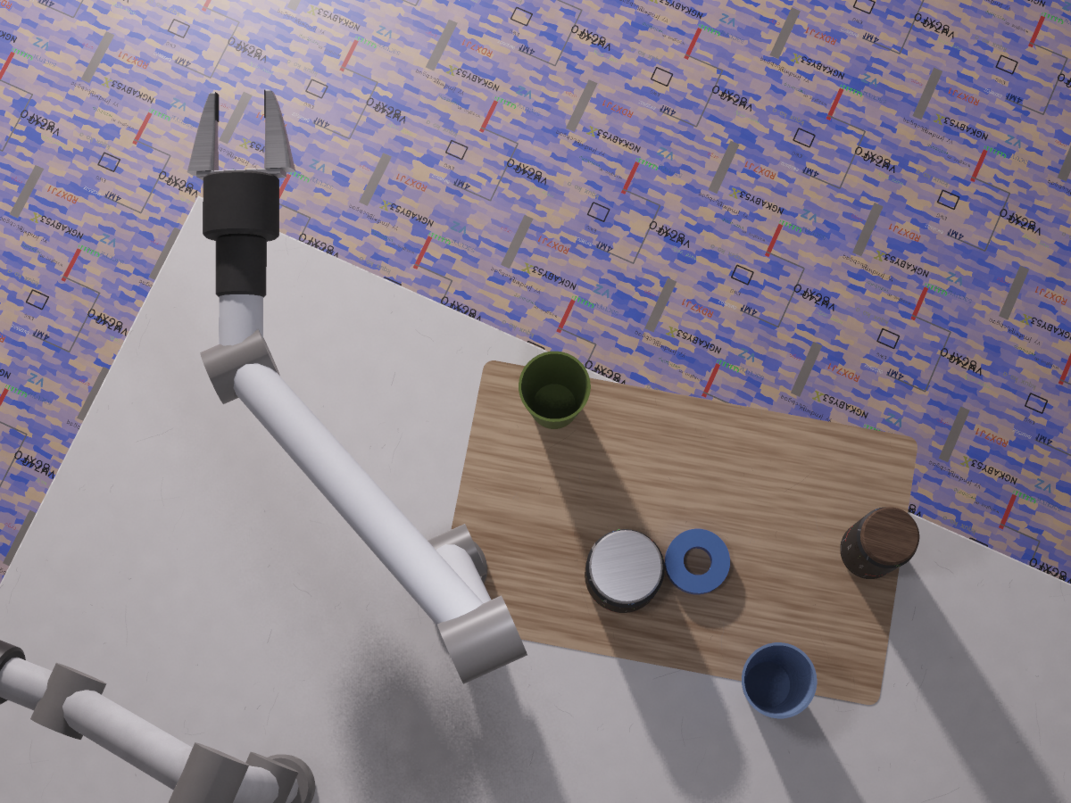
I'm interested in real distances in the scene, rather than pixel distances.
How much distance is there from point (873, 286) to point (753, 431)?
0.843 m

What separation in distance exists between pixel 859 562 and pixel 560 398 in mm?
384

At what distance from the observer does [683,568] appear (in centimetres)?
209.1

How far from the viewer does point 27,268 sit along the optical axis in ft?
9.584

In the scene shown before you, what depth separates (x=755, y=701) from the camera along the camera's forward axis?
6.816 ft

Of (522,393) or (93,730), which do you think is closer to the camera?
(93,730)

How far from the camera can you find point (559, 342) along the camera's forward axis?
289.4 centimetres

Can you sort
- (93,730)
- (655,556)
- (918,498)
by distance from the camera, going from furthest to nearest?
(918,498) > (655,556) > (93,730)

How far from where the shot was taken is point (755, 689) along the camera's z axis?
2.080 metres

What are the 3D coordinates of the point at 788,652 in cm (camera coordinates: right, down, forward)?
(27.0, 26.8, 201.0)

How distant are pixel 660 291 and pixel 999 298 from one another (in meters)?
0.523

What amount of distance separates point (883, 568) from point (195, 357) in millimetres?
810

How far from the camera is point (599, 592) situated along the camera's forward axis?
2025 millimetres

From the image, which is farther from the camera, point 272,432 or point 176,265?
point 176,265

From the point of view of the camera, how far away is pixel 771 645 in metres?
1.984

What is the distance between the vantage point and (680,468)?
2.131 meters

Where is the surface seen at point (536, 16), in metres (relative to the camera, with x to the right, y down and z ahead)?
(0.002, -0.613, 2.995)
